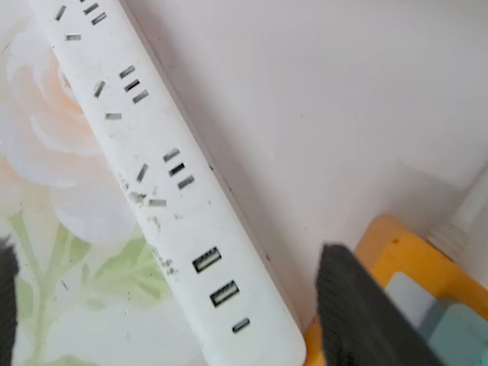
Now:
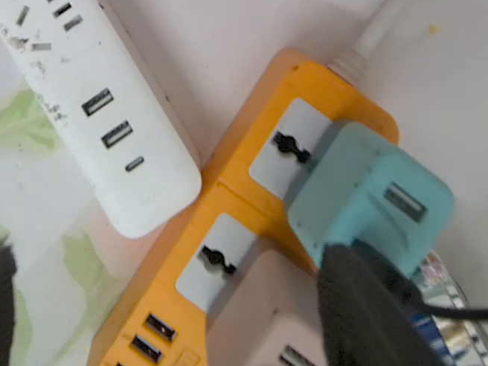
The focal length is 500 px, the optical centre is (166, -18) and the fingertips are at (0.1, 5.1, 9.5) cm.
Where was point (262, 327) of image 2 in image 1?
out of view
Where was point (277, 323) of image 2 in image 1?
out of view
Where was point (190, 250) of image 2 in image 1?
out of view
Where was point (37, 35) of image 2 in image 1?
[154, 191]
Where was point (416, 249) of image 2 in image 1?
out of view
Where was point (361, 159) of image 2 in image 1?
[470, 348]
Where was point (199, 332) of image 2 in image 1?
out of view
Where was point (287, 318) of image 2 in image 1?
out of view
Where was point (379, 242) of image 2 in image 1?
out of view
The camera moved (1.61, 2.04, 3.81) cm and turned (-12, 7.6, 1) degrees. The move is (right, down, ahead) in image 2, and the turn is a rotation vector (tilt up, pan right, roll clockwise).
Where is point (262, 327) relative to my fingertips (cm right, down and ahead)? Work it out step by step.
Match in image 1: out of view, so can't triangulate
Depth ≈ 14.9 cm
Right of the camera ≈ 2.9 cm
Down from the camera ≈ 9.6 cm
Offset = (right, down, depth) - fingertips = (2.9, 9.6, 14.9) - (0.1, 5.1, 9.5) = (2.8, 4.5, 5.4) cm
If I closed now, would that point be between the fingertips? no
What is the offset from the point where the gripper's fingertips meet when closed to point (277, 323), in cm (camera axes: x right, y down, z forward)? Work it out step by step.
Match in image 1: out of view, so can't triangulate
Depth ≈ 14.6 cm
Right of the camera ≈ 3.3 cm
Down from the camera ≈ 9.3 cm
Offset = (right, down, depth) - fingertips = (3.3, 9.3, 14.6) - (0.1, 5.1, 9.5) = (3.2, 4.2, 5.1) cm
If I closed now, would that point be between the fingertips? no
